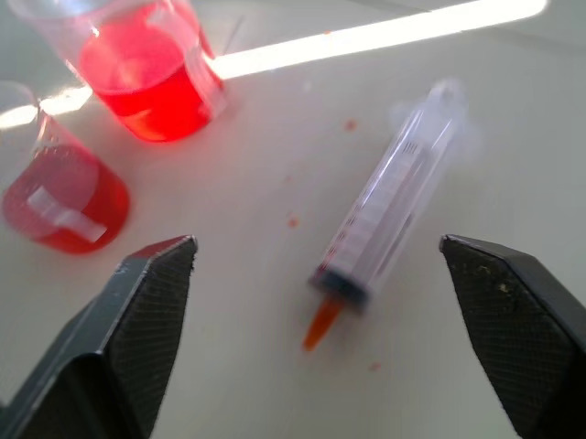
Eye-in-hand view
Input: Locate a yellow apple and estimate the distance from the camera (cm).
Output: No yellow apple in view, so I can't say.
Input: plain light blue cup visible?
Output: No.
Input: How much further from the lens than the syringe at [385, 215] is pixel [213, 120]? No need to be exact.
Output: From the viewpoint, pixel [213, 120] is farther than the syringe at [385, 215] by approximately 10 cm.
